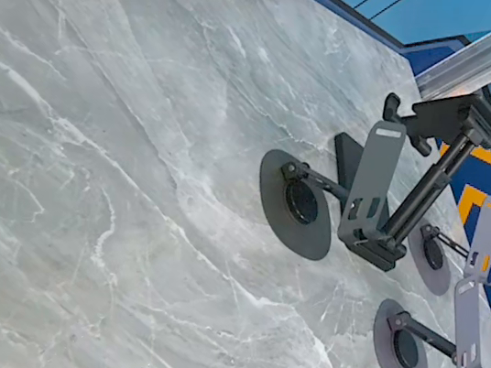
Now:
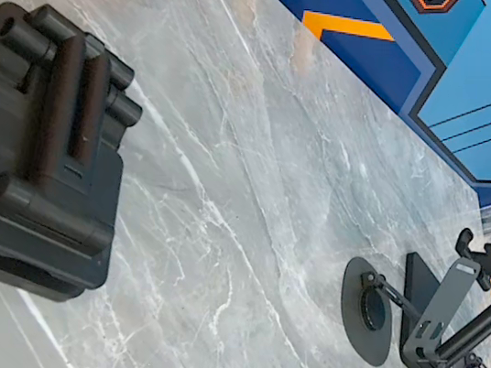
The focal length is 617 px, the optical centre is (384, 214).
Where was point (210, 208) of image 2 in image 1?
[63, 126]
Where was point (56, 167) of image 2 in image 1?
out of view
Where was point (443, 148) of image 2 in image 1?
[358, 16]
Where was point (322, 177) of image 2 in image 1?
[210, 69]
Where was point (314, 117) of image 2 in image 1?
[186, 3]
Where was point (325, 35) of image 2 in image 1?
out of view
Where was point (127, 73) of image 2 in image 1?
out of view
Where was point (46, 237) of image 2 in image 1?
out of view
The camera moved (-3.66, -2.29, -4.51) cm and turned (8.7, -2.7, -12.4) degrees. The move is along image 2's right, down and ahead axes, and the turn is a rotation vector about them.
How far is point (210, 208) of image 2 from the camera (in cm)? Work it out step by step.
Match in image 1: (63, 126)
Lens distortion: small, but non-square pixels can throw off triangulation
Depth ≈ 37.6 cm
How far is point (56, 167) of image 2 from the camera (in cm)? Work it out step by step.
Match in image 1: out of view, so can't triangulate
Depth ≈ 24.8 cm
